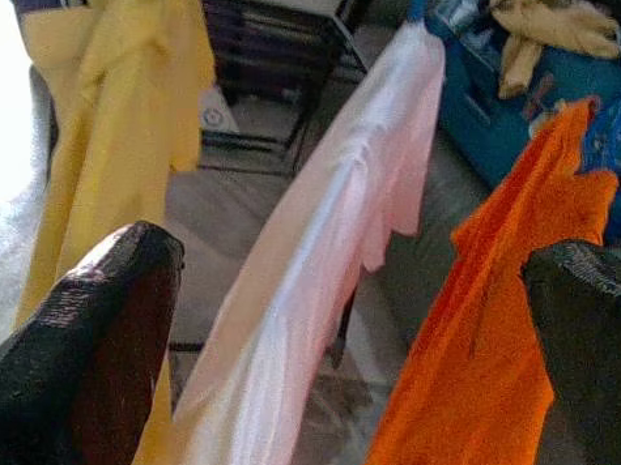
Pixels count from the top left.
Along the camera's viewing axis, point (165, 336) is 9.4 cm out.
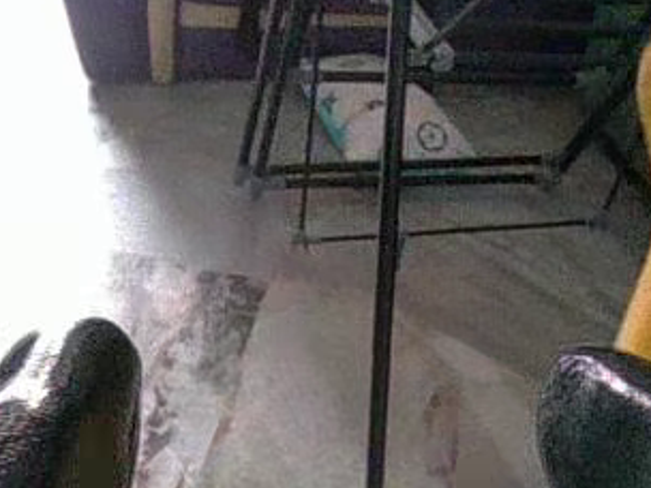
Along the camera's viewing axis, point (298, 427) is 103.9 cm out.
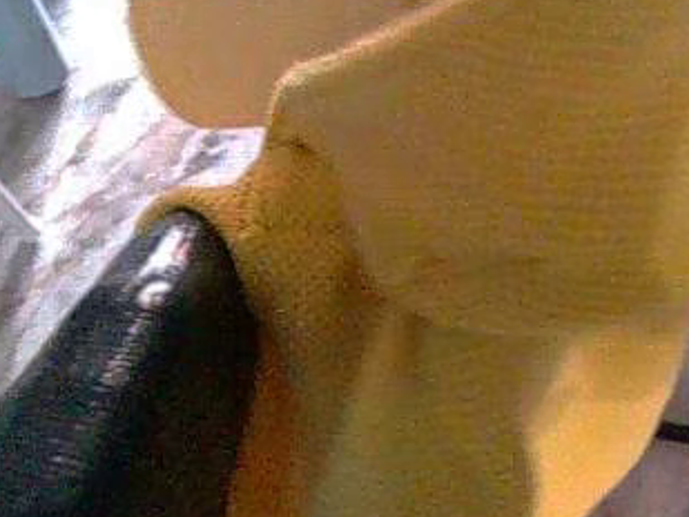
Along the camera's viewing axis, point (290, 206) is 8.3 cm out.
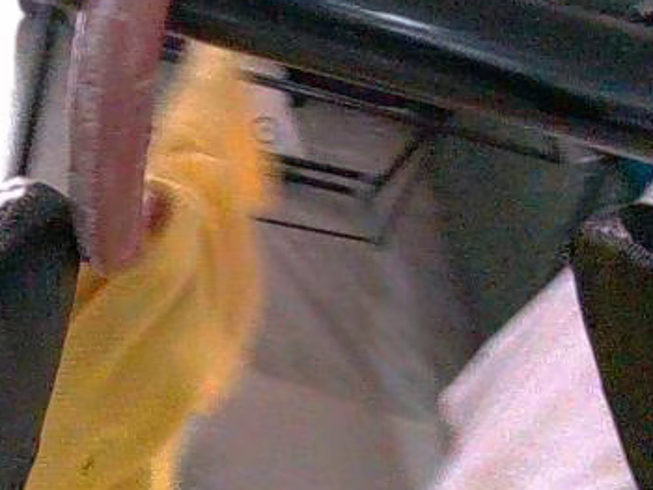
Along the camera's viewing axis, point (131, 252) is 8.6 cm out.
